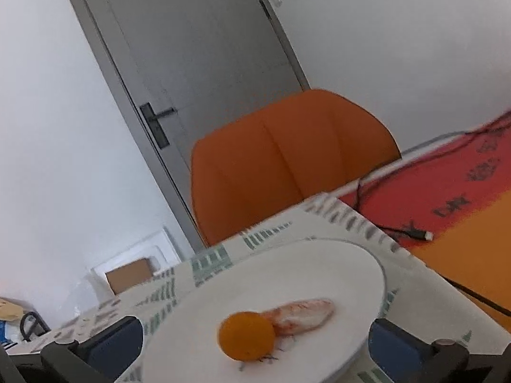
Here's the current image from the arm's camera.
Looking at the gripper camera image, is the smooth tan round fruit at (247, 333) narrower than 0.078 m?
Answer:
Yes
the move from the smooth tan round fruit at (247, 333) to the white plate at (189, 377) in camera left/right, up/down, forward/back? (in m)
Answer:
0.047 m left, 0.041 m down and 0.011 m forward
